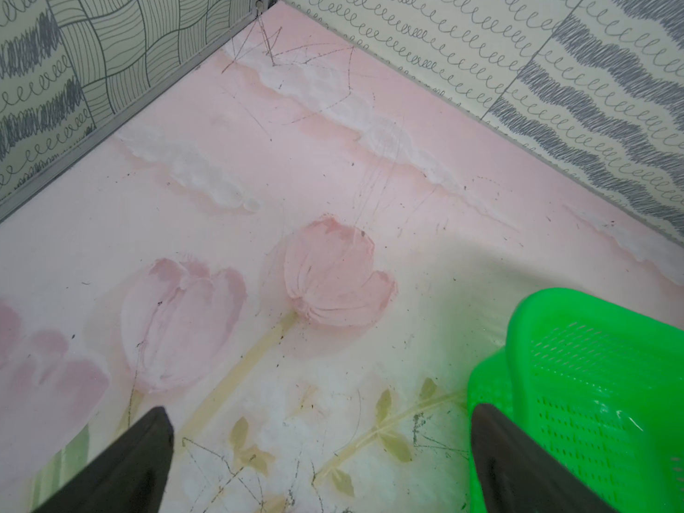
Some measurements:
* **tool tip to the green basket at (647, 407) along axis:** 0.138 m
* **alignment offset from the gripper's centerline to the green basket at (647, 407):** right 0.311 m, down 0.174 m
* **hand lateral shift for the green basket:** right 0.311 m
